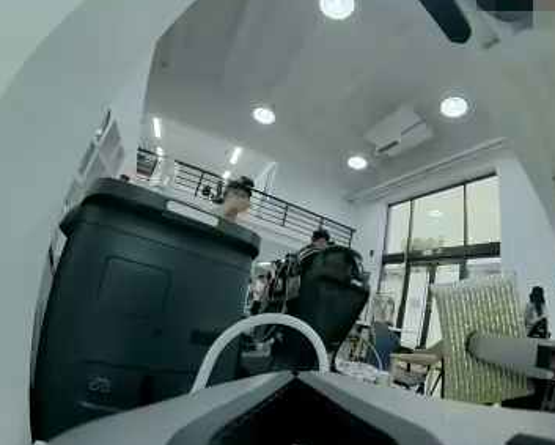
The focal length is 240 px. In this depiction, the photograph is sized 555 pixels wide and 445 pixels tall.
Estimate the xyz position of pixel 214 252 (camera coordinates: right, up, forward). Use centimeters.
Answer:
(-17.9, -8.2, 66.4)

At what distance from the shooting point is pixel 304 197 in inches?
276.29

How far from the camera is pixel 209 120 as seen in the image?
6.099 m

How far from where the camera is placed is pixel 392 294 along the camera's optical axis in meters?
5.600

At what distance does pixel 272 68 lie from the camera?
188.15 inches

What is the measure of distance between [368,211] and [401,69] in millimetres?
4296

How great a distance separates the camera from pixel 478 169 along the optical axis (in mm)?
4499

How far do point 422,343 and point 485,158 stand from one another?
4.592 m

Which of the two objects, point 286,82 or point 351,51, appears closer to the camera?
point 351,51

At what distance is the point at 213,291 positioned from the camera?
637mm

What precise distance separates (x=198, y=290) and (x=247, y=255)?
197mm

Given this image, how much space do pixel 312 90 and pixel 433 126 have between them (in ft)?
9.232

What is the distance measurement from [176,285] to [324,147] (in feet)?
21.234

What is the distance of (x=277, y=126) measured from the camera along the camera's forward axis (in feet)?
20.430

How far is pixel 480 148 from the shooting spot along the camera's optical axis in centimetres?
425.1

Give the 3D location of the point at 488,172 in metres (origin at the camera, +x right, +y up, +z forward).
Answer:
(4.812, 1.349, 4.343)

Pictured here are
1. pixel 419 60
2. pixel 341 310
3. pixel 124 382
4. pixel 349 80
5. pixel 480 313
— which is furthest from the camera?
pixel 349 80

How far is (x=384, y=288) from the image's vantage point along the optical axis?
5.926 m

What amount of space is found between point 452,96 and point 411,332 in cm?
525.1

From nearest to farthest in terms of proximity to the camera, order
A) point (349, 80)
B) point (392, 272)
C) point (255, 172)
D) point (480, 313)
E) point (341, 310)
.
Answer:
1. point (480, 313)
2. point (341, 310)
3. point (349, 80)
4. point (392, 272)
5. point (255, 172)

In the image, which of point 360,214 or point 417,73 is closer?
point 417,73

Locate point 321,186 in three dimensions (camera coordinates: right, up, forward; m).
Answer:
(1.341, 1.135, 7.268)

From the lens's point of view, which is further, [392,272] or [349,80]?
[392,272]
